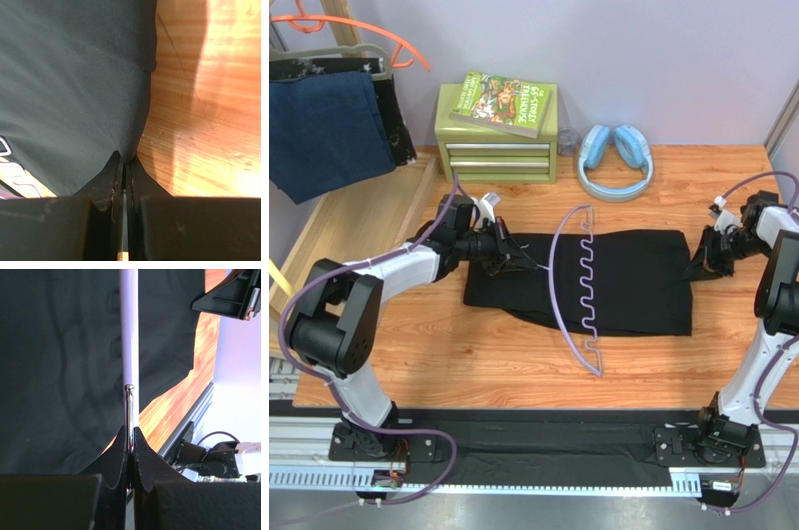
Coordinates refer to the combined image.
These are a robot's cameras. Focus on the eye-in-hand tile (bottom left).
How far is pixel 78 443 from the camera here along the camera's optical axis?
0.718ft

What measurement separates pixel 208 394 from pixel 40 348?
0.669 m

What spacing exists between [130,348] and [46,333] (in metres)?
0.078

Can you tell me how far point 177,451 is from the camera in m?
0.565

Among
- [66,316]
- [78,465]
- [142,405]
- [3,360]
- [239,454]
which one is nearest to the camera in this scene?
[3,360]

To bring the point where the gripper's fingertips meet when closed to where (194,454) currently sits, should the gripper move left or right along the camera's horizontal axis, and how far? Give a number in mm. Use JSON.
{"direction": "right", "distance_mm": 151}

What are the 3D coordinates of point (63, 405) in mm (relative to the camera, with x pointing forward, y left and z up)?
(198, 56, -5)

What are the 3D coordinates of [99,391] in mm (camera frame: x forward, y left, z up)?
(244, 32, 8)

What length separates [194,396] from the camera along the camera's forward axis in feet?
2.060

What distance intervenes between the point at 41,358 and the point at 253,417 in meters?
0.771

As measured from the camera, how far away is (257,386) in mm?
714

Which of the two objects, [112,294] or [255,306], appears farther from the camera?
[255,306]

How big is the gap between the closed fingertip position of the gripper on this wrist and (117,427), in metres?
0.123

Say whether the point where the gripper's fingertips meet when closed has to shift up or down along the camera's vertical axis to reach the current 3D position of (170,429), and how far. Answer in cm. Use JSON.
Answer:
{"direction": "down", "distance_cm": 4.7}

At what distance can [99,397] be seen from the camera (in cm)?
24.4

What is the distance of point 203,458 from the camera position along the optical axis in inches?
21.30

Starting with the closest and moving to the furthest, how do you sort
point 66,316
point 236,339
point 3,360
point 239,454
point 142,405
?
point 3,360 → point 66,316 → point 142,405 → point 239,454 → point 236,339

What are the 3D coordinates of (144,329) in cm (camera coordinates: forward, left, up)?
(30.5, -1.8, 9.0)

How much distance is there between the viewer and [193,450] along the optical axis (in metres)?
0.557

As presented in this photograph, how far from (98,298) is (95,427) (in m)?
0.123

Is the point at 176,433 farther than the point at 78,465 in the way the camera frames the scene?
Yes

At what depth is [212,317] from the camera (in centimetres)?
59.8

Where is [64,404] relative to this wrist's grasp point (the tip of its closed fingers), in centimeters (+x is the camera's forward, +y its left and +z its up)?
(4.9, 5.6, 1.6)

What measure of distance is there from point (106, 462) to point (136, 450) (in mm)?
19

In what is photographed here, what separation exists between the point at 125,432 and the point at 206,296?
354 mm

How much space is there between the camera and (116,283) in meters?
0.232
